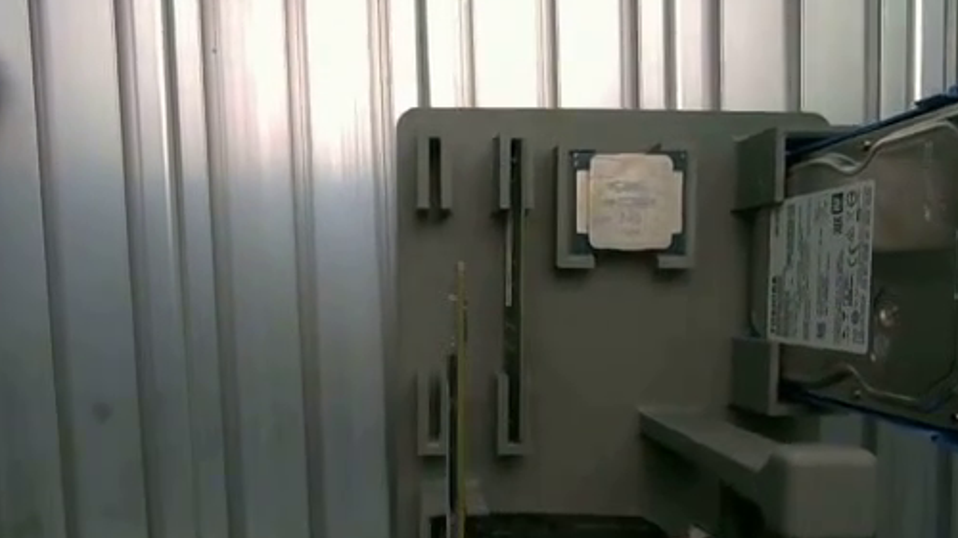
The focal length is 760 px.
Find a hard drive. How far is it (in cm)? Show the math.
Pixel: (897, 251)
Opposite edges: (892, 123), (892, 416)
Apparent size = 416 - 123 = 293 px
Physical size ≈ 10.1 cm
Depth = focal length · physical size / apparent size = 760 · 10.1 / 293 = 26.2 cm
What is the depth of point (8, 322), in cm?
35.8
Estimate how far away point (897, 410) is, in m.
0.255
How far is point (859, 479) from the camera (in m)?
0.227
